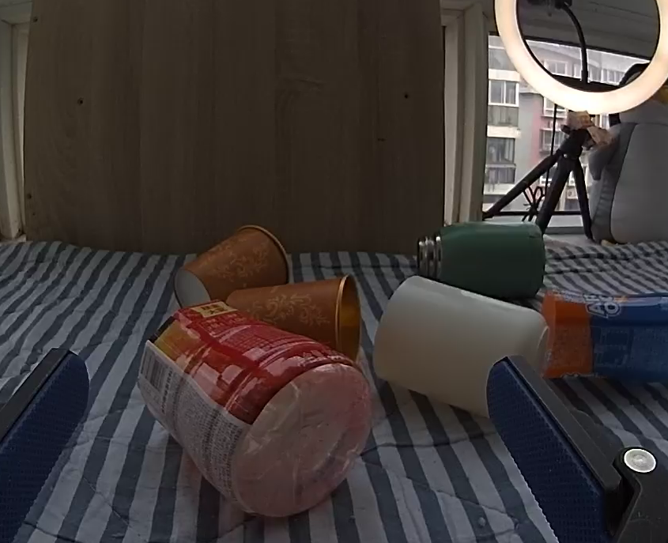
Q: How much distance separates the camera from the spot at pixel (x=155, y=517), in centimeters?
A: Maybe 20.0 centimeters.
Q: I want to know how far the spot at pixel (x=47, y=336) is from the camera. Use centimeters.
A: It's 34.8 centimeters away.
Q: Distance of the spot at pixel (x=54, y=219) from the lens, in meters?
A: Somewhere near 0.561 meters.
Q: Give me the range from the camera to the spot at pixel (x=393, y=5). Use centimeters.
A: Its depth is about 54.0 centimeters.
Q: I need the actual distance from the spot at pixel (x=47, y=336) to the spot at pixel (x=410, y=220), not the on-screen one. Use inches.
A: About 17.0 inches.
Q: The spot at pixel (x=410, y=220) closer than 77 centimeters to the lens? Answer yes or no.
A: yes
